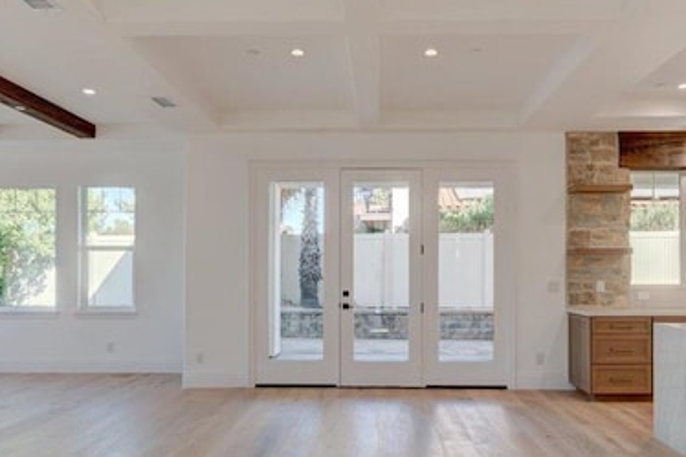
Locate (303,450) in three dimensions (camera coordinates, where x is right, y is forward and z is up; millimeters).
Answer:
(-275, 4112, -1578)

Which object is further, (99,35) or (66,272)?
(66,272)

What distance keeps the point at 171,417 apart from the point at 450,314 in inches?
118

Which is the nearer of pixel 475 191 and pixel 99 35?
pixel 99 35

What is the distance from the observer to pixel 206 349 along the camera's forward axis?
21.2 feet

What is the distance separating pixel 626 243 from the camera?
20.2 feet

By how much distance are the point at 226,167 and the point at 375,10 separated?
3501mm

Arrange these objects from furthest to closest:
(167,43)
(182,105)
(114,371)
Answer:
1. (114,371)
2. (182,105)
3. (167,43)

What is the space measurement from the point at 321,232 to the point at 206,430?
99.6 inches

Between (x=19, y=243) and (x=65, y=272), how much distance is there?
737 millimetres

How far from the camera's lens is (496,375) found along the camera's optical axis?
6244 millimetres

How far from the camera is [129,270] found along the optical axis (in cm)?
758

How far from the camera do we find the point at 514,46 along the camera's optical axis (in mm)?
4359

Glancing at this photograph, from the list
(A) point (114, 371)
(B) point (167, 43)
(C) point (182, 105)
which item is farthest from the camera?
(A) point (114, 371)

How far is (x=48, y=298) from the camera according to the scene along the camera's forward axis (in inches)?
299

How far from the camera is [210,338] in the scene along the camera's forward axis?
6.45 m

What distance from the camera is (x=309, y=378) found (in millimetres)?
6379

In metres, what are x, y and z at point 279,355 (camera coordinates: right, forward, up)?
(-0.69, 6.46, -1.41)

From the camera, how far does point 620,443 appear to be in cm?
418

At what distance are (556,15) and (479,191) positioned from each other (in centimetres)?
304

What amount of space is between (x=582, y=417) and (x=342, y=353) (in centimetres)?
253

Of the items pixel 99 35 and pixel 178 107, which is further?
pixel 178 107

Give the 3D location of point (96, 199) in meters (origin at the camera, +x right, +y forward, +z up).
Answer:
(-3.13, 7.67, 0.36)
